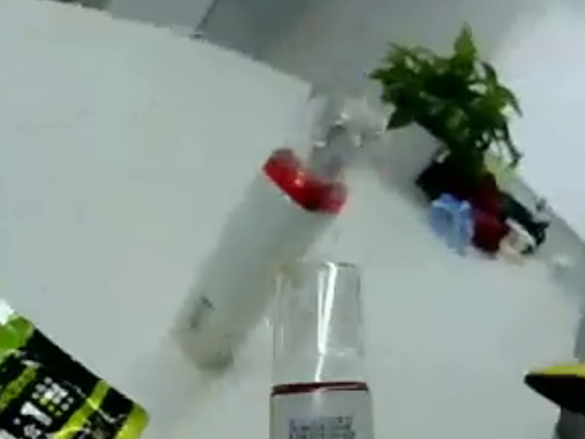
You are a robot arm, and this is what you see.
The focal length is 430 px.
Seen from the camera, the surface at 395,35 lies at a depth of 240.0 cm.
The 3D distance between the surface at 247,245 and the surface at 571,272 comes to 185.2 cm.
The z-distance from the camera to the surface at 247,245 is 21.1 cm.
The surface at 185,106 has a depth from the camera of 58.6 cm.
Between the surface at 571,272 and the surface at 45,294, the one more in the foreground is the surface at 45,294.
